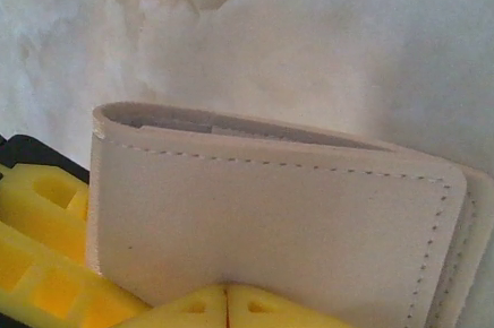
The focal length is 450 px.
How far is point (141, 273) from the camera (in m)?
0.092
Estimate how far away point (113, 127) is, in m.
0.085
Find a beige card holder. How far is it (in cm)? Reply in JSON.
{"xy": [356, 227], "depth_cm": 8.1}
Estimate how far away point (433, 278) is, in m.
0.083
